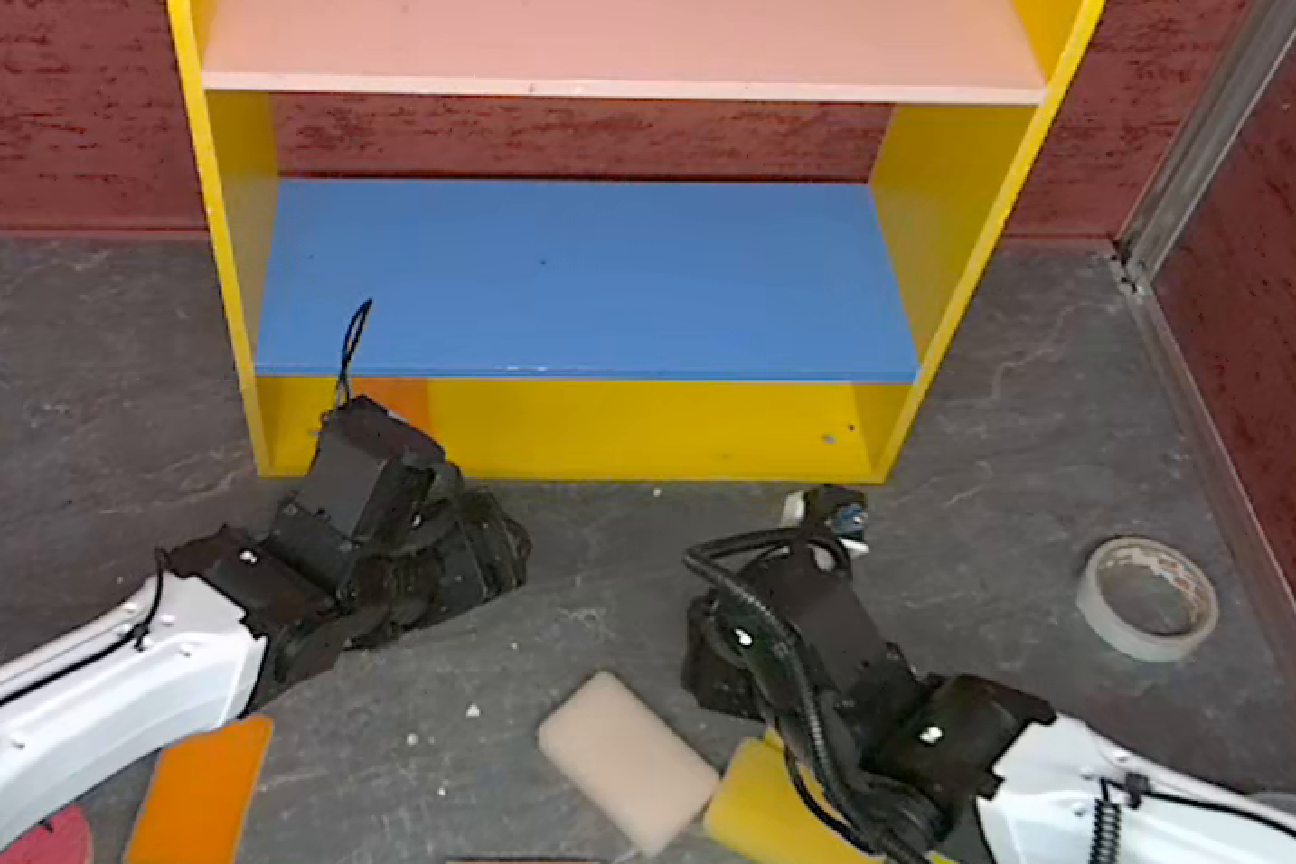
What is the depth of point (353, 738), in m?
0.928
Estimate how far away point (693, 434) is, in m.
1.086
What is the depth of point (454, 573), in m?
0.778
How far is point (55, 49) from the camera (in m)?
1.112
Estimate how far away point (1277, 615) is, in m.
1.044
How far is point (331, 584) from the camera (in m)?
0.672
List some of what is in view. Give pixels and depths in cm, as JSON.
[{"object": "white tape roll", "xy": [1139, 599], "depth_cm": 100.1}]
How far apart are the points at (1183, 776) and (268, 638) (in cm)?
39.7
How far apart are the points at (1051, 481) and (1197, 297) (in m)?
0.286
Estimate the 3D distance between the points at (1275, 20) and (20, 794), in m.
1.099
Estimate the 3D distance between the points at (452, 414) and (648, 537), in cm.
19.3
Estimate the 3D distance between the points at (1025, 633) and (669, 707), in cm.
28.1
